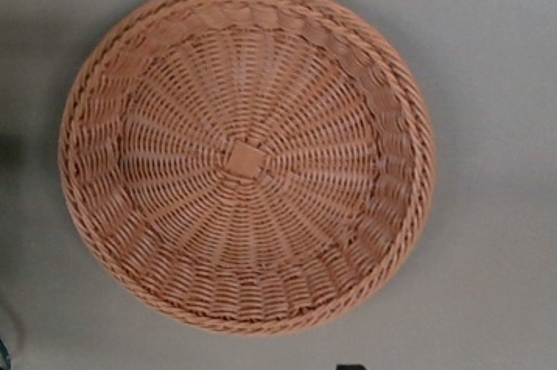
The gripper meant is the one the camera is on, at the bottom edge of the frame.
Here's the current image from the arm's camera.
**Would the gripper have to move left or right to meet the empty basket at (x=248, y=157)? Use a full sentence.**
Measured against the claw, the empty basket at (x=248, y=157) lies right.

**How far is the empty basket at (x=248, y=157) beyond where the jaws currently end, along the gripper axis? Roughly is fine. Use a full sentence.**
Moving straight along its axis, the tool tip reaches the level of the empty basket at (x=248, y=157) after 35cm.

